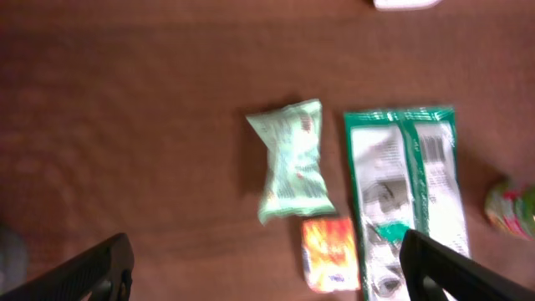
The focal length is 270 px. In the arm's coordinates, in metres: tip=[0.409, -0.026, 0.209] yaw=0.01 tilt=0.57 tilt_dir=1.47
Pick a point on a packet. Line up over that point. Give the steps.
Packet: at (287, 126)
Going straight down, the gripper lands at: (252, 201)
Offset right in the picture ≈ 0.033 m
Offset up in the picture ≈ 0.081 m
Picture right, in the arm's axes = (cos(yaw), sin(yaw)) = (cos(0.01), sin(0.01)) = (1.000, 0.010)
Picture up, in the arm's axes = (-sin(yaw), cos(yaw)) = (-0.010, 1.000)
Move = offset right × picture right + offset up × picture up = 0.033 × (1.000, 0.010) + 0.081 × (-0.010, 1.000) = (0.032, 0.081) m
New position = tip + move = (0.409, -0.026) + (0.032, 0.081) = (0.441, 0.055) m
Length of the move = √(0.032² + 0.081²) = 0.087 m
Lined up before the move (within 0.02 m)? 0.087 ≥ 0.02, so no
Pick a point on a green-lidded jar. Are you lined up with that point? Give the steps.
Green-lidded jar: at (510, 206)
Going straight down, the gripper lands at: (252, 201)
Offset right in the picture ≈ 0.286 m
Offset up in the picture ≈ -0.001 m
Picture right, in the arm's axes = (cos(yaw), sin(yaw)) = (cos(0.01), sin(0.01)) = (1.000, 0.010)
Picture up, in the arm's axes = (-sin(yaw), cos(yaw)) = (-0.010, 1.000)
Move = offset right × picture right + offset up × picture up = 0.286 × (1.000, 0.010) + (-0.001) × (-0.010, 1.000) = (0.286, 0.002) m
New position = tip + move = (0.409, -0.026) + (0.286, 0.002) = (0.695, -0.024) m
Length of the move = √(0.286² + 0.002²) = 0.286 m
Lined up (within 0.02 m)? 0.286 ≥ 0.02, so no
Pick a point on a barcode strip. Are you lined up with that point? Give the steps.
Barcode strip: at (431, 143)
Going straight down, the gripper lands at: (252, 201)
Offset right in the picture ≈ 0.212 m
Offset up in the picture ≈ 0.071 m
Picture right, in the arm's axes = (cos(yaw), sin(yaw)) = (cos(0.01), sin(0.01)) = (1.000, 0.010)
Picture up, in the arm's axes = (-sin(yaw), cos(yaw)) = (-0.010, 1.000)
Move = offset right × picture right + offset up × picture up = 0.212 × (1.000, 0.010) + 0.071 × (-0.010, 1.000) = (0.211, 0.073) m
New position = tip + move = (0.409, -0.026) + (0.211, 0.073) = (0.620, 0.047) m
Length of the move = √(0.211² + 0.073²) = 0.223 m
Lined up (within 0.02 m)? 0.223 ≥ 0.02, so no
